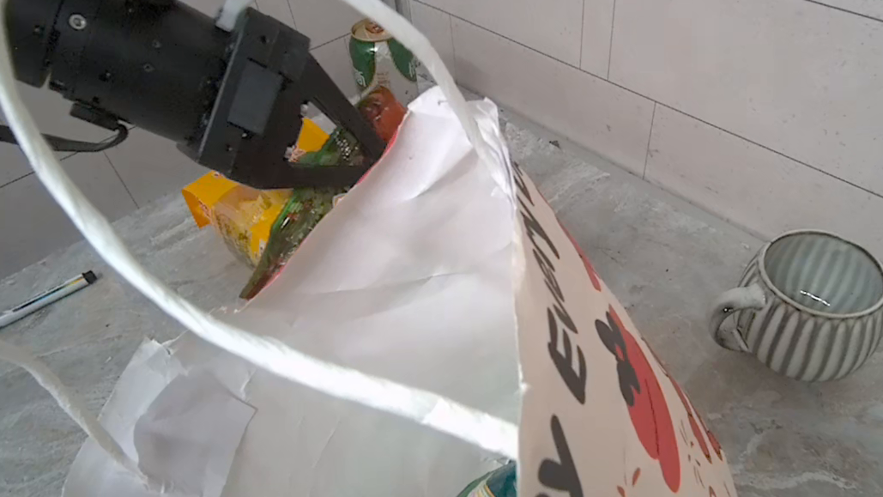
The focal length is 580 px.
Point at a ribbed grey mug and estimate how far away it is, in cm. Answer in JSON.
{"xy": [803, 311], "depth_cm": 39.1}
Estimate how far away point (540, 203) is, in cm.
15.2
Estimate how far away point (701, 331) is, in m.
0.476
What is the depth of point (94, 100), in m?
0.250
